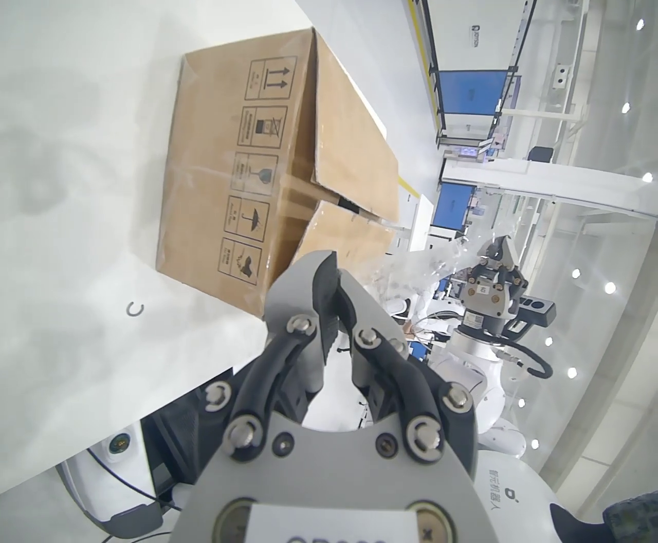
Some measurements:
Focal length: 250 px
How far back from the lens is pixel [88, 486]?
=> Estimated at 49.2 cm.
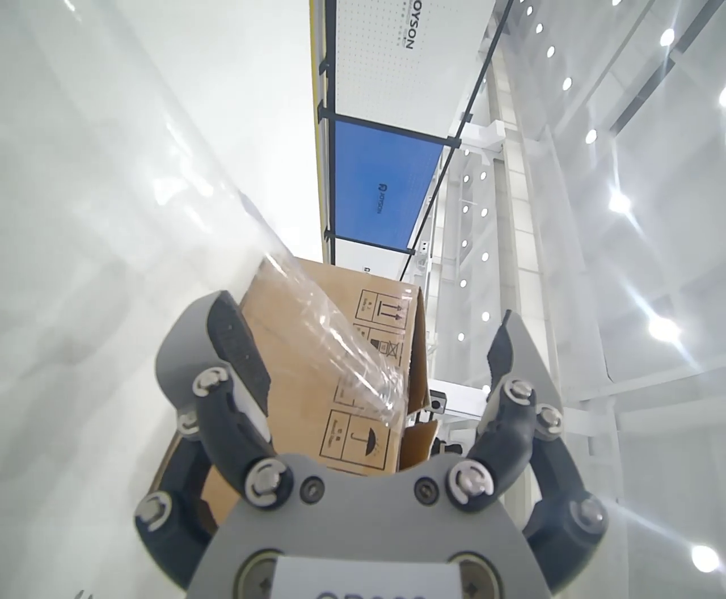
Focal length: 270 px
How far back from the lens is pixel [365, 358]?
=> Estimated at 23.2 cm.
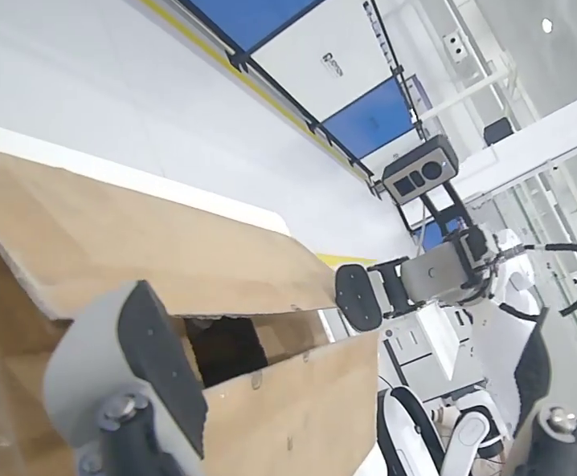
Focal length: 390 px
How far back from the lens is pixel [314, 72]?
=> Estimated at 357.5 cm.
